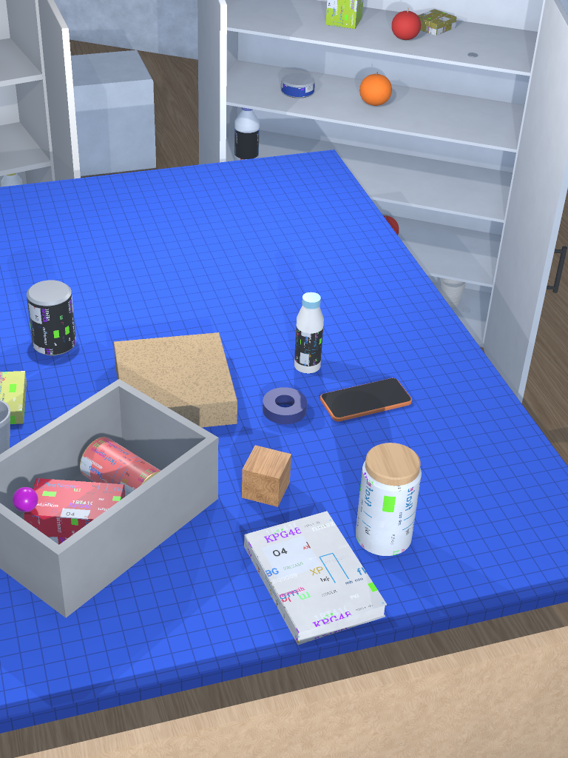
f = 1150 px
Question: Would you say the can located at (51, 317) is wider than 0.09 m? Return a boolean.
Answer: False

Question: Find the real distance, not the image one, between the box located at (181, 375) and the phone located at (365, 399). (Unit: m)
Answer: 0.3 m.

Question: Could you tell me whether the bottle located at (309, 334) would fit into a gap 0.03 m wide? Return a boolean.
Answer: False

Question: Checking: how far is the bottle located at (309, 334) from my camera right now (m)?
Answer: 1.9 m.

